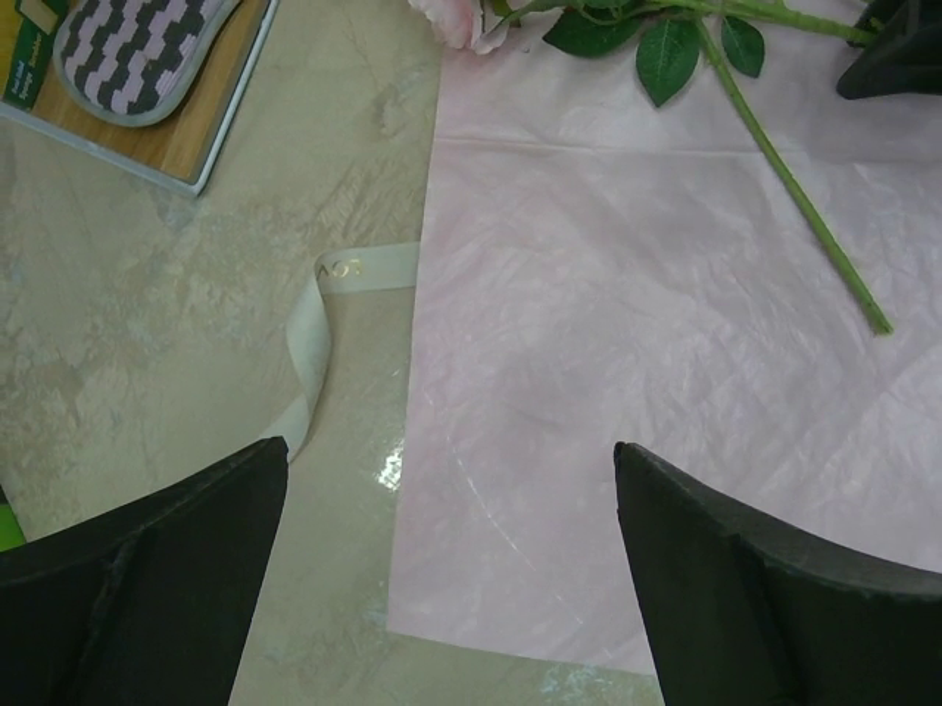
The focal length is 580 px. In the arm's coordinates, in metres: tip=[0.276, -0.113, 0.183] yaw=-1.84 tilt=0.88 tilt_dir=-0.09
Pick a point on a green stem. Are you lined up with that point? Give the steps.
Green stem: pixel (832, 249)
Spot straight below the gripper: (524, 410)
Offset right in the image ~ 0.156 m
Offset up in the image ~ 0.084 m
Image right, in the arm's axes = (cos(yaw), sin(yaw)) = (cos(-1.84), sin(-1.84)) = (-0.266, -0.964)
Image up, in the arm's axes = (-sin(yaw), cos(yaw)) = (0.964, -0.266)
Move = offset right * image right + offset up * image up = 0.156 * (-0.266, -0.964) + 0.084 * (0.964, -0.266) = (0.039, -0.173) m
New position = tip + move = (0.276, -0.113) + (0.039, -0.173) = (0.315, -0.286) m
Distance to move = sqrt(0.039**2 + (-0.173)**2) = 0.177 m
Lined up (within 0.02 m)? 0.177 >= 0.02, so no
